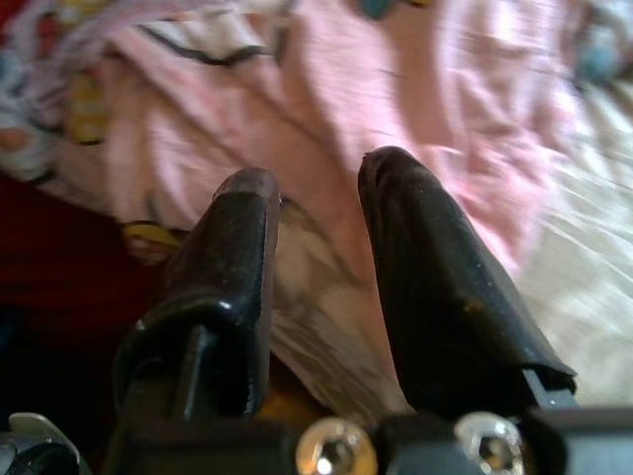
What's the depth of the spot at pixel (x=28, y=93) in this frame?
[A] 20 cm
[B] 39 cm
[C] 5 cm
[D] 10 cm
[B]
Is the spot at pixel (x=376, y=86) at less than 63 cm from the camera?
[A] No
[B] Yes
[B]
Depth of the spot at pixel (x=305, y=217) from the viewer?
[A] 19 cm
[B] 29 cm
[B]
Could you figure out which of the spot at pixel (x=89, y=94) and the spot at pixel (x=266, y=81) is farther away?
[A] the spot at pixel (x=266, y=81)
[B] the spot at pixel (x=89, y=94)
[B]
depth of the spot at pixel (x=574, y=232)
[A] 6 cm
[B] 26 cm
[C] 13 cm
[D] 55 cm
[B]
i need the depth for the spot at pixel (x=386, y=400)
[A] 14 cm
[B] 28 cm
[B]
